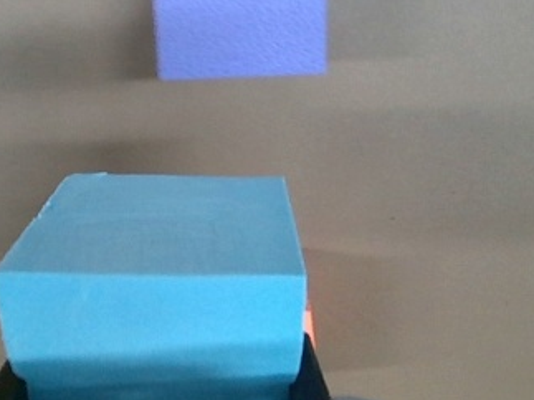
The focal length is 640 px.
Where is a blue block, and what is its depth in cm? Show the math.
Pixel: (149, 293)
Opposite edges: (5, 344), (299, 351)
Apparent size = √((299 − 5)² + (351 − 344)²) = 294 px
Physical size ≈ 6.0 cm
Distance = focal length × physical size ÷ apparent size = 640 × 6.0 ÷ 294 = 13.1 cm
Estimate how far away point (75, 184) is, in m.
0.175
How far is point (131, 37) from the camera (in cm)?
28.5
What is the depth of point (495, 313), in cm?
31.6
